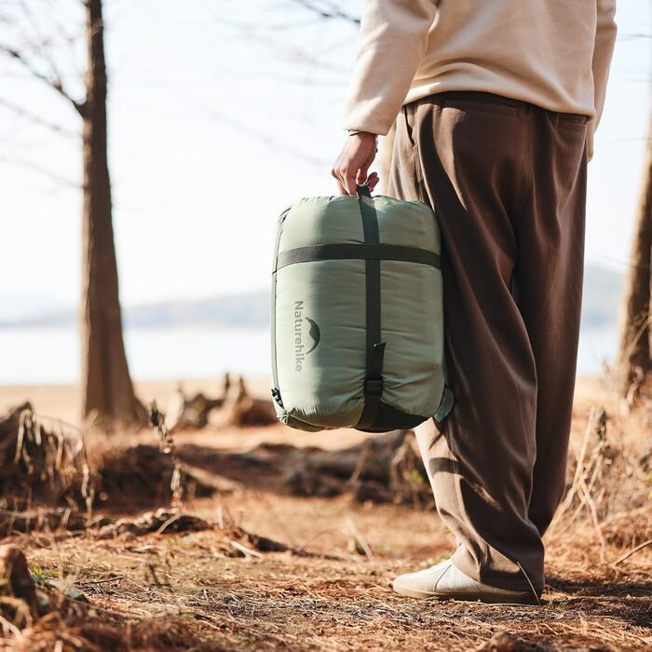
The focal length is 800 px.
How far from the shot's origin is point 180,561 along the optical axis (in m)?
2.77

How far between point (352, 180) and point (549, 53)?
68 cm

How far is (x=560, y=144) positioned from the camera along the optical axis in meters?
2.37

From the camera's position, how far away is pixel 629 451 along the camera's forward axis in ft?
11.8

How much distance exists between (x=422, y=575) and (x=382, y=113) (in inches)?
53.4

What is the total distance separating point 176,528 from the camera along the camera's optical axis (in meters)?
3.43

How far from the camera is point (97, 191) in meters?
9.10

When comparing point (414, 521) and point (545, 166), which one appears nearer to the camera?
point (545, 166)

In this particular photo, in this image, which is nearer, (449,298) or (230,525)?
(449,298)

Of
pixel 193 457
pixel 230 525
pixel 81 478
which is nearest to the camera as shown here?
pixel 230 525

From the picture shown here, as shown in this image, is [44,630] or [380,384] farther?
[380,384]

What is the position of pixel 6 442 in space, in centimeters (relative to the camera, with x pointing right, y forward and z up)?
(-185, 464, -68)

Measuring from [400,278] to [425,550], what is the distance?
262cm

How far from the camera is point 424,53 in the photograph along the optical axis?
2.25 m

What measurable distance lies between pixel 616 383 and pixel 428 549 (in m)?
1.53

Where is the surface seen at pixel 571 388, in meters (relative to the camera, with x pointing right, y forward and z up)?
(0.77, 2.51, -0.20)

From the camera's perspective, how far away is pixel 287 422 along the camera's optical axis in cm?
227

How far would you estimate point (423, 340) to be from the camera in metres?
2.19

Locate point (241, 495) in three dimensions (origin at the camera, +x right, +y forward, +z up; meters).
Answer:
(-0.61, 5.85, -1.23)

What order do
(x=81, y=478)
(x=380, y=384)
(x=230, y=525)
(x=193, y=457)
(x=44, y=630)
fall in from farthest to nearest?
(x=193, y=457), (x=81, y=478), (x=230, y=525), (x=380, y=384), (x=44, y=630)

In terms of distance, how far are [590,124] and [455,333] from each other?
85 centimetres

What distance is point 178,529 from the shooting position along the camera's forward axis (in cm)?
343

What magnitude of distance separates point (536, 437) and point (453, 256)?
66 cm
